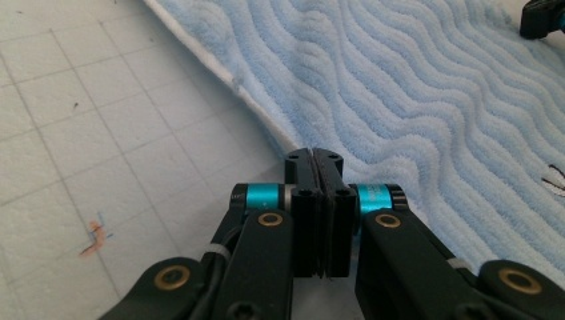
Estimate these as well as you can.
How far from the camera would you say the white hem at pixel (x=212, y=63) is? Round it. About 13 cm.
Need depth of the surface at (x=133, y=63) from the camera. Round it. About 13 cm.
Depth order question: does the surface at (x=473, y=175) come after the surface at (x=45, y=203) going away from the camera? Yes.
